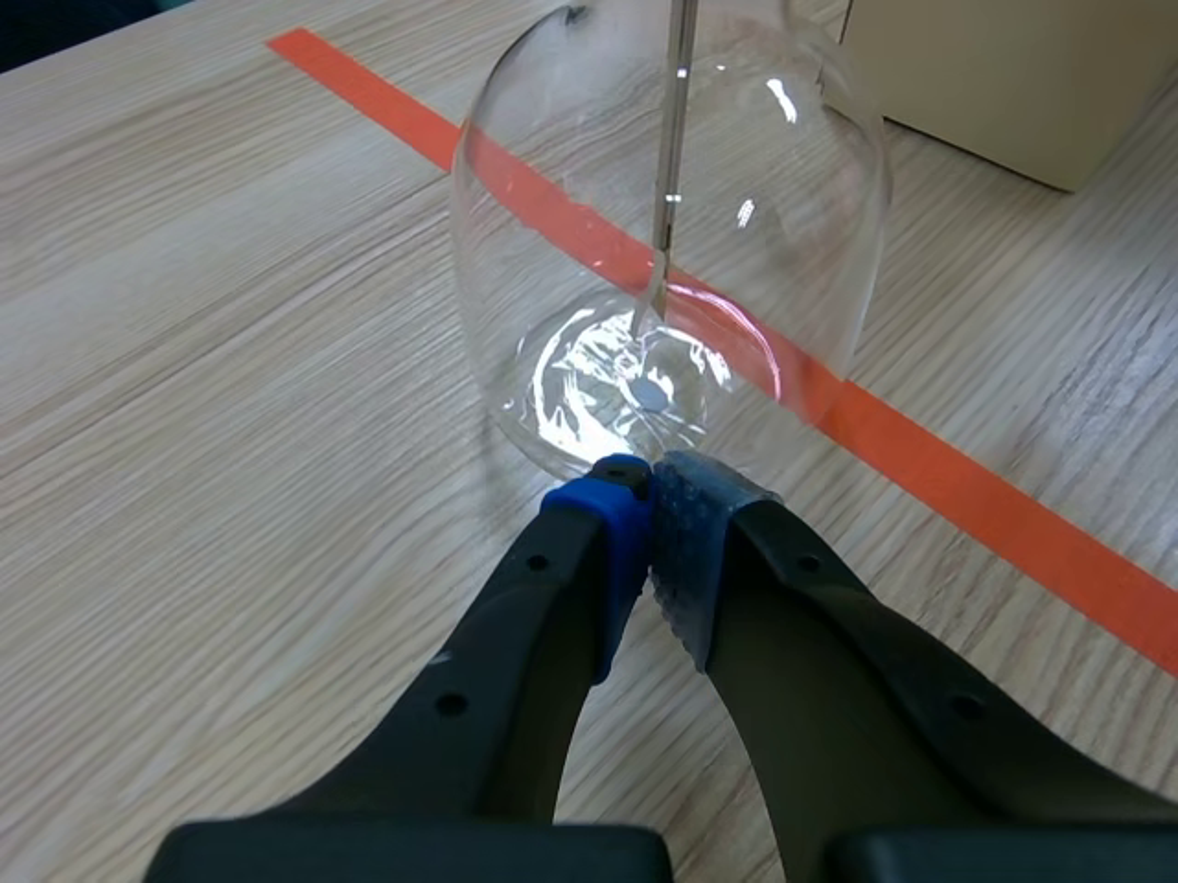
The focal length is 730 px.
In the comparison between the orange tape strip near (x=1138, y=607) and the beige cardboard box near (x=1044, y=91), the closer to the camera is the orange tape strip.
